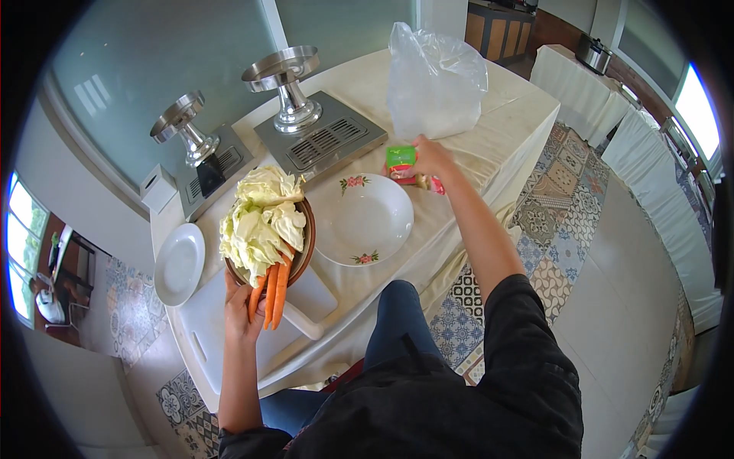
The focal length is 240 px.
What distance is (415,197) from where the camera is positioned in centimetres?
49.9

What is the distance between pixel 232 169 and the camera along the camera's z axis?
54.2 cm

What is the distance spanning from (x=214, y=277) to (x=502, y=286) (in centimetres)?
57.0

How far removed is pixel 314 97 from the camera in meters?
0.65

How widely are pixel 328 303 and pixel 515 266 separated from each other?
12.62 inches

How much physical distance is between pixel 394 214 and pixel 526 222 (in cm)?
119.5

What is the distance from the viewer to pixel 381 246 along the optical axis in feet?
1.42

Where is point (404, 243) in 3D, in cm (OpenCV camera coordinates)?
(6.3, 1.5, 43.7)

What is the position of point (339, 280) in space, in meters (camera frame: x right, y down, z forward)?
(-0.057, 0.083, 0.429)

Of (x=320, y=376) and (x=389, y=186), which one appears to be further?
(x=320, y=376)

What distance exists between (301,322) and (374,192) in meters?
0.29

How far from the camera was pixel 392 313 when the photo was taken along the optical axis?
0.64 m

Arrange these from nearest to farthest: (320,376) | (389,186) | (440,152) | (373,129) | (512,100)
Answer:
(440,152) < (389,186) < (373,129) < (512,100) < (320,376)

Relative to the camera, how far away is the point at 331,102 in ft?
2.01

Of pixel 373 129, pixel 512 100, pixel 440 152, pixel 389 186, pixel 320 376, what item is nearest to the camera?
pixel 440 152

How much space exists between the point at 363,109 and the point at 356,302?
1.851ft

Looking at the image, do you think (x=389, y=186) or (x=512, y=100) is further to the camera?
(x=512, y=100)

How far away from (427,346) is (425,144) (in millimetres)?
469

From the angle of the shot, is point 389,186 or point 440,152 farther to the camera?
point 389,186

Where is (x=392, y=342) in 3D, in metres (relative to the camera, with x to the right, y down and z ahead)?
(0.054, 0.264, 0.540)

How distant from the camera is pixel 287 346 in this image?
386 mm

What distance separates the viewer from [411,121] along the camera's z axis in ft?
1.56

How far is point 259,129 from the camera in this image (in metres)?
0.61
